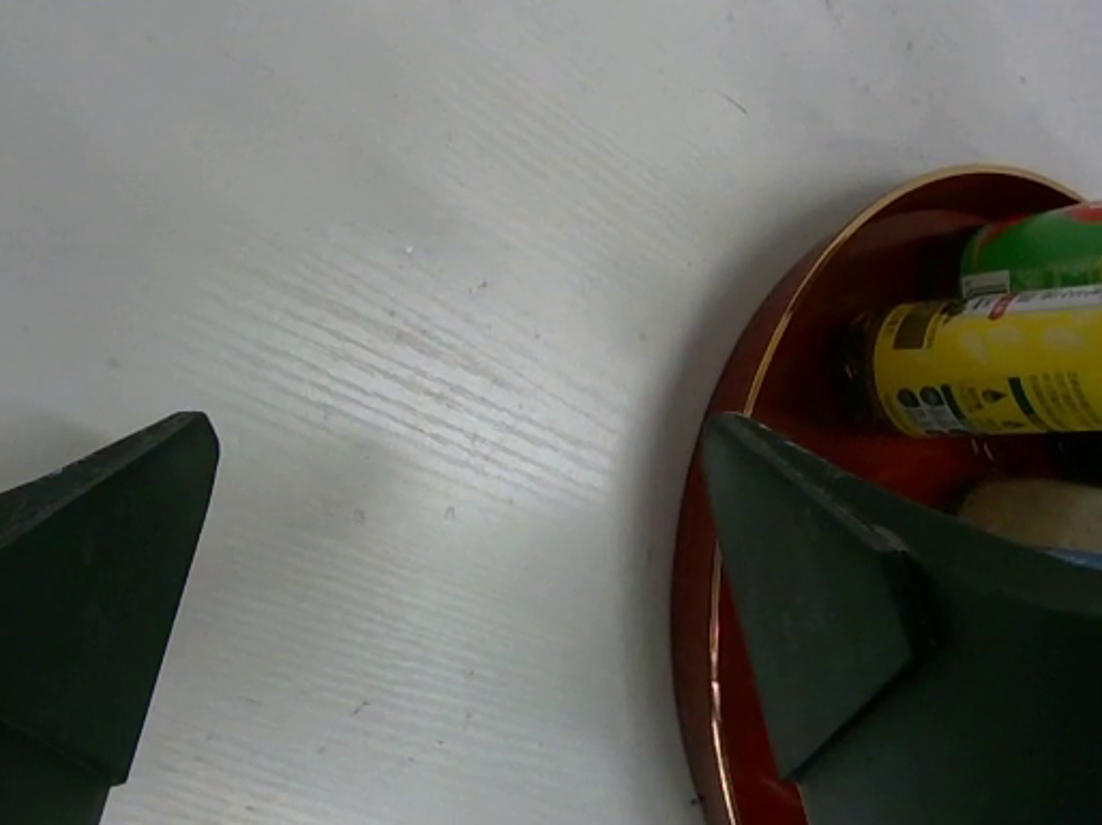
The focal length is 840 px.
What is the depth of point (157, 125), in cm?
19.3
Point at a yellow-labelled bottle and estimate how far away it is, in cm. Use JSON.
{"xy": [1023, 363], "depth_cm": 22.2}
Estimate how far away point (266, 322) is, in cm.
20.0
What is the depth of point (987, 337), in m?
0.23
